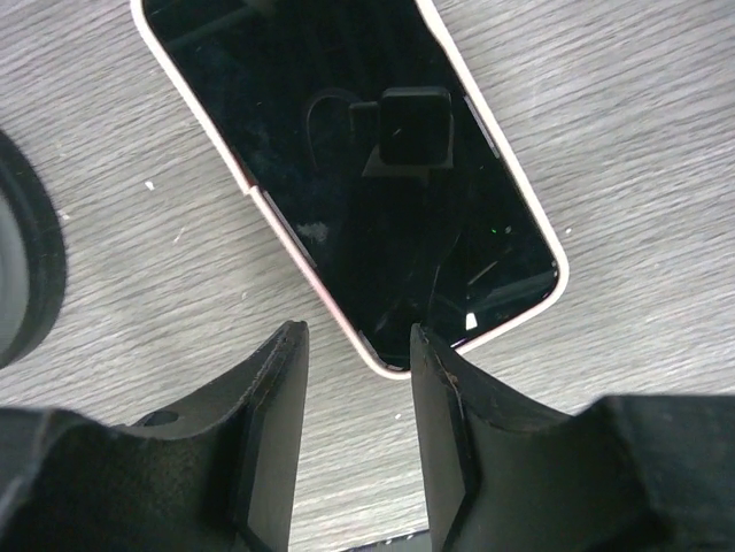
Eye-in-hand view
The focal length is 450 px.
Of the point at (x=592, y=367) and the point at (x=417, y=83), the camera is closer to the point at (x=417, y=83).
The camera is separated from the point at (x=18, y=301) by 6.1 in.
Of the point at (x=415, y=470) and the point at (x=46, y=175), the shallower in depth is the point at (x=46, y=175).
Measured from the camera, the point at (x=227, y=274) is 6.4 in away.
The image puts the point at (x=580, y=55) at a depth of 5.3 in.
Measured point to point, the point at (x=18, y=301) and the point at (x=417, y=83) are 6.0 in apart.
